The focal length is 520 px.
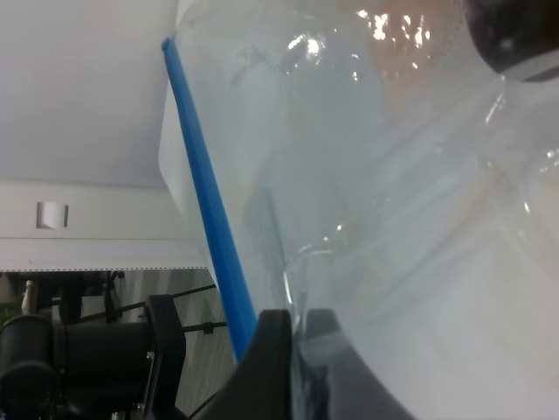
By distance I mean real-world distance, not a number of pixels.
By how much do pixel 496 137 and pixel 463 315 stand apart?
0.095 m

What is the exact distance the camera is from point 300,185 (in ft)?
1.348

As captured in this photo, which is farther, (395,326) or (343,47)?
(343,47)

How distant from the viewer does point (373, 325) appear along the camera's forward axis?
32.0 centimetres

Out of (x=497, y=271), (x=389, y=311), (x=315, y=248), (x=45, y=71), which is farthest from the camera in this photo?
(x=45, y=71)

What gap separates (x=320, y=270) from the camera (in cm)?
37.7

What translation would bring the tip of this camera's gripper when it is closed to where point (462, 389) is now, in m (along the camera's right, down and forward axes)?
(0.085, 0.055, 0.138)

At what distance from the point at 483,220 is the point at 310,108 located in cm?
18.6

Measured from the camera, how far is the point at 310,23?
431 millimetres

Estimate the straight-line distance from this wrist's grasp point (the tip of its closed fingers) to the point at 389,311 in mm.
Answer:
205

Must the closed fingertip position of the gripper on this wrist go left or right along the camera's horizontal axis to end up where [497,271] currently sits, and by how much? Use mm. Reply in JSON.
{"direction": "right", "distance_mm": 103}

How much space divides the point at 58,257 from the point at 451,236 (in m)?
1.452

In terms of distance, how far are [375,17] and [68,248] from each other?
4.511ft

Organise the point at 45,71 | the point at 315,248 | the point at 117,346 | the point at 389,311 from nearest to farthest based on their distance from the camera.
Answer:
the point at 389,311 → the point at 315,248 → the point at 117,346 → the point at 45,71

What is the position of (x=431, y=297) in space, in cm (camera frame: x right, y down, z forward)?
(8.4, 4.6, 29.0)

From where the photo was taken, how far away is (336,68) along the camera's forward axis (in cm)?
39.9

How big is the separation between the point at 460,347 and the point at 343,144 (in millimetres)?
169

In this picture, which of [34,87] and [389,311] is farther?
[34,87]

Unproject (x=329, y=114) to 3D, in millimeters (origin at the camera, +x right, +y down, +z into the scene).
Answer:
(39, -75, 399)

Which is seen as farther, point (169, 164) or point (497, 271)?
point (169, 164)

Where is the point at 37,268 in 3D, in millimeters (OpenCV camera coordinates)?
(-688, 157, 1525)

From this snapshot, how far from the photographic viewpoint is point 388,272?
32.1 centimetres

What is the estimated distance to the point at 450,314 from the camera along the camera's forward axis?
0.276 metres

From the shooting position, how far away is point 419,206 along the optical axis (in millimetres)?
312

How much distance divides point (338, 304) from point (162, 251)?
1.352 m

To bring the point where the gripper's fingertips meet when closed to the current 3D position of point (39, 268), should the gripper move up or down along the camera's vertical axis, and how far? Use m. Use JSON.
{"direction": "down", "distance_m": 0.127}

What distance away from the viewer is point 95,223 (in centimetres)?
152.9
